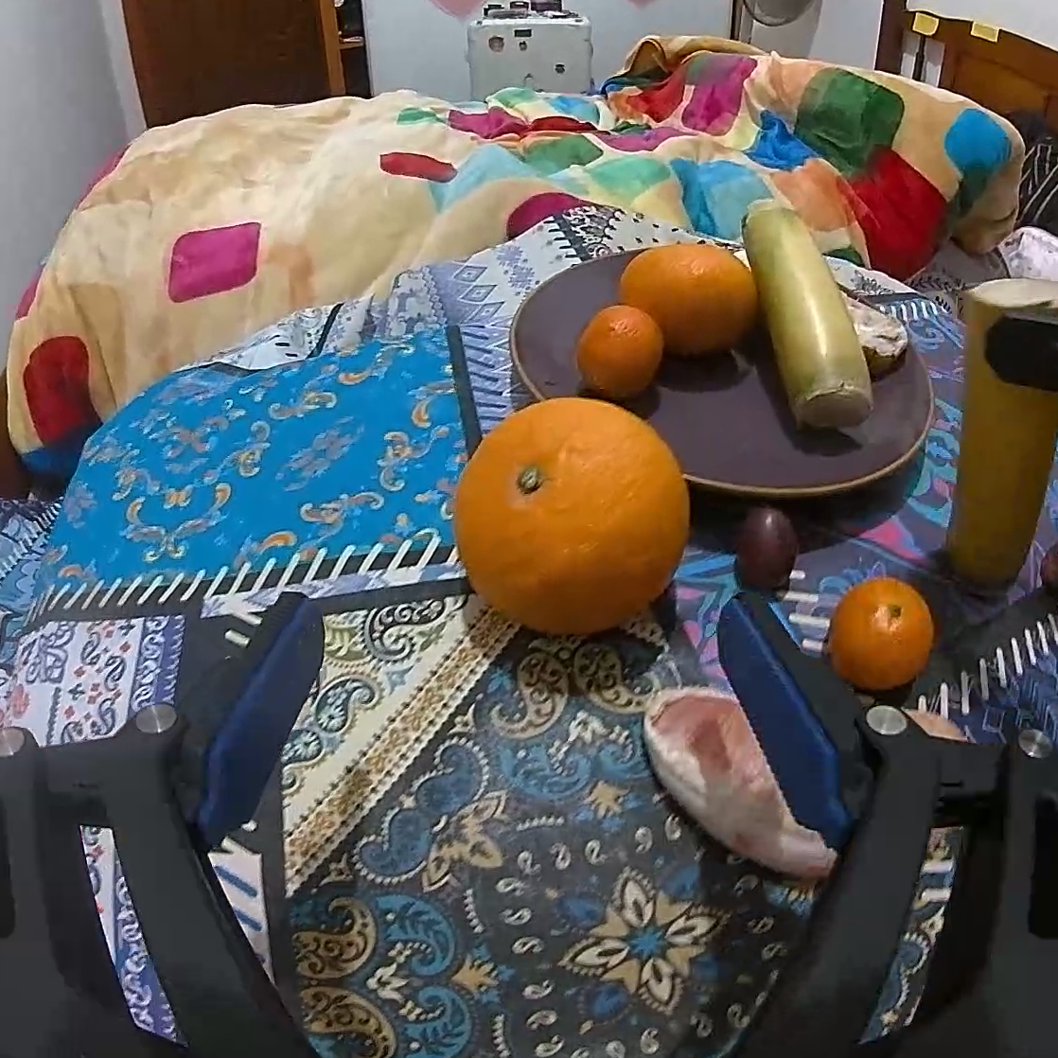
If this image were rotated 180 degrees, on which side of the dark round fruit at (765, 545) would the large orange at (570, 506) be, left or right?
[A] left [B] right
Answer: B
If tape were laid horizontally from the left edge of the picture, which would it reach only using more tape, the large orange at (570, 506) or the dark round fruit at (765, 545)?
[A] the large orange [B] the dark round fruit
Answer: B
